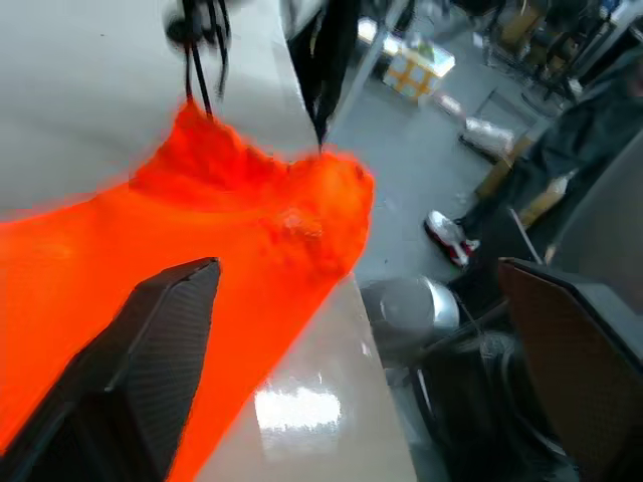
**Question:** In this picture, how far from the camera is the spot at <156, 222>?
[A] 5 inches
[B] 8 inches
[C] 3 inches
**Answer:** B

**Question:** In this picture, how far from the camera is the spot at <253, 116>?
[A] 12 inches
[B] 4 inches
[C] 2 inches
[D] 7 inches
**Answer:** A

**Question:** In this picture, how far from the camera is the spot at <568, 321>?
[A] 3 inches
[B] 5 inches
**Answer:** A

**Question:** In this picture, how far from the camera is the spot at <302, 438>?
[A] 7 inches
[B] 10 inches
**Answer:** A

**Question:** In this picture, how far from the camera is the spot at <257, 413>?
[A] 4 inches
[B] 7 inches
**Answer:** B

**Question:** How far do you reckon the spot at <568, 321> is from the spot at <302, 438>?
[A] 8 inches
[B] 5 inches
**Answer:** B

